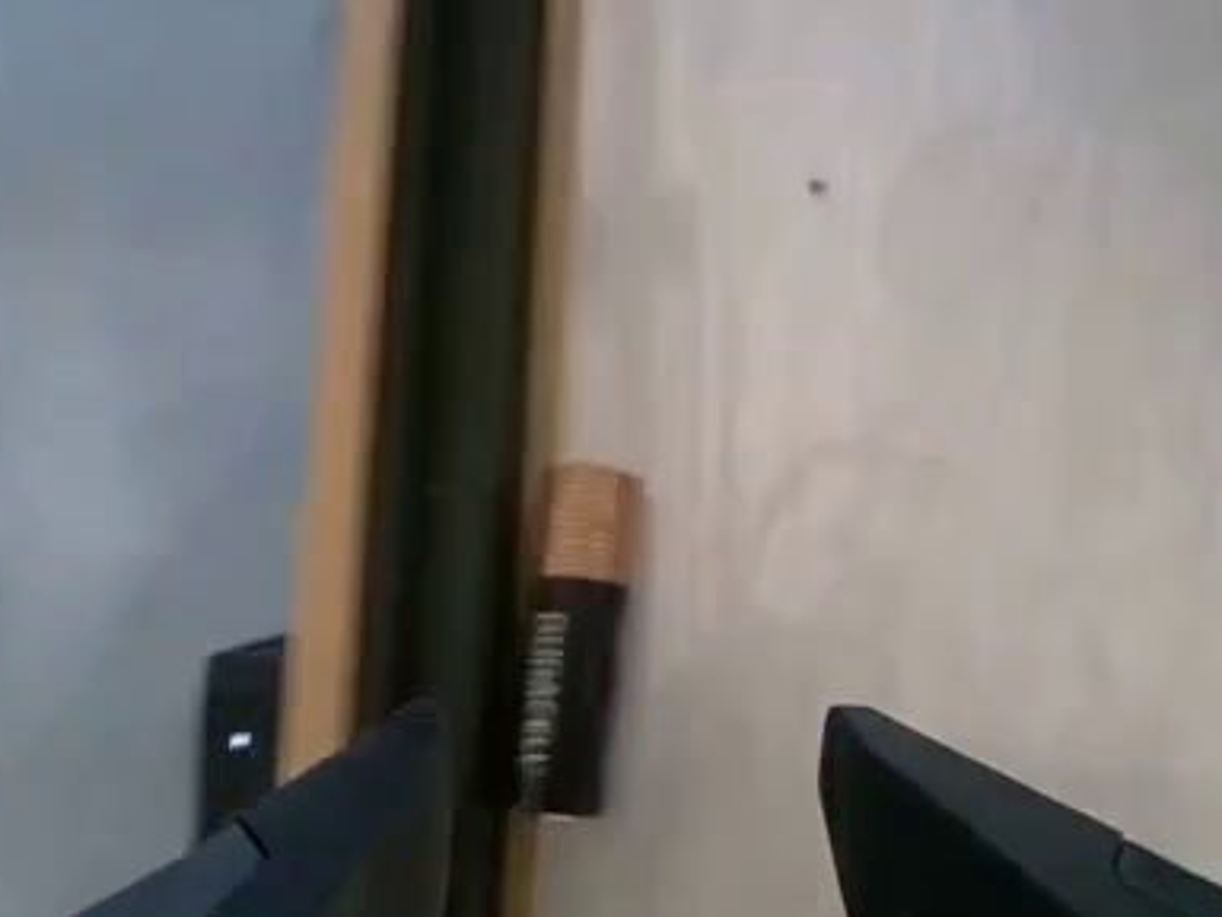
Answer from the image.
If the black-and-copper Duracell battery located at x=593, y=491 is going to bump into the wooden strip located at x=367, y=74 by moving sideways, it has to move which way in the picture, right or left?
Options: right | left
left
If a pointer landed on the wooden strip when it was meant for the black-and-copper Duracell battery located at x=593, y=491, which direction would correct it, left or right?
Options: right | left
right
